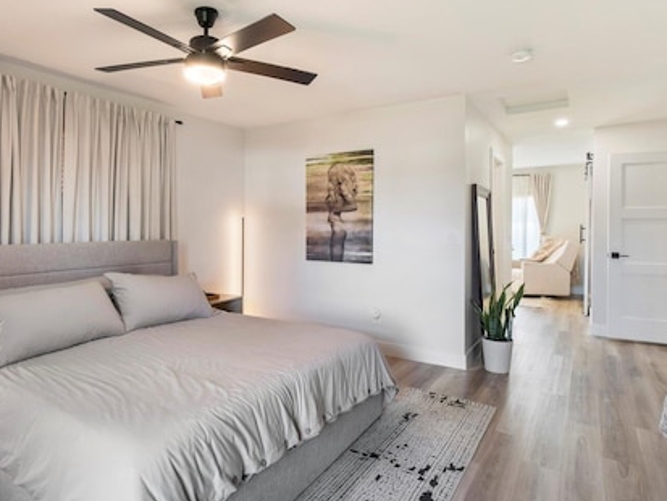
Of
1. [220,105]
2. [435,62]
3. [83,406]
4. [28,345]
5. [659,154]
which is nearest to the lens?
[83,406]

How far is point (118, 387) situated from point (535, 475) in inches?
85.8

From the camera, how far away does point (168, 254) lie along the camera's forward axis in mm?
3945

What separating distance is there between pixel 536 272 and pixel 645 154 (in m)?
3.41

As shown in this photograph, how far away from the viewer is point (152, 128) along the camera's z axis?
3.86m

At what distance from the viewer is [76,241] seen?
325 centimetres

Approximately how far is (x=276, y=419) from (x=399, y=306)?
2733 mm

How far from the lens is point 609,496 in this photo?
8.08ft

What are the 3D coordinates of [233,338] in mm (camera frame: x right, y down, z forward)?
(-634, 537, 2709)

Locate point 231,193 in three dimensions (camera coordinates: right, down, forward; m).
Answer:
(-1.23, -0.69, 5.11)

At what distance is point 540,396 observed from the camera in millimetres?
3737

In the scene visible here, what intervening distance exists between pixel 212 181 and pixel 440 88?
2503mm

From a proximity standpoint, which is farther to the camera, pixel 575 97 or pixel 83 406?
pixel 575 97

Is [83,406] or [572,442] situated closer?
[83,406]

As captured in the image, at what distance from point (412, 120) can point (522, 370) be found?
2496 millimetres

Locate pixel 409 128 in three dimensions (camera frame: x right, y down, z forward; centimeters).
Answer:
(69, -119, 438)

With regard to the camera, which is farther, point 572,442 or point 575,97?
point 575,97

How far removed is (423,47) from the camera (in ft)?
9.74

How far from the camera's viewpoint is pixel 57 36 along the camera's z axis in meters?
2.48

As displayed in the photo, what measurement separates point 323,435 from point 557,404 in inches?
80.8

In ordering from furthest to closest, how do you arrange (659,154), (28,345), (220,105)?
(659,154) > (220,105) > (28,345)

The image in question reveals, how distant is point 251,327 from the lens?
3005mm

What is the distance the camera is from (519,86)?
393cm
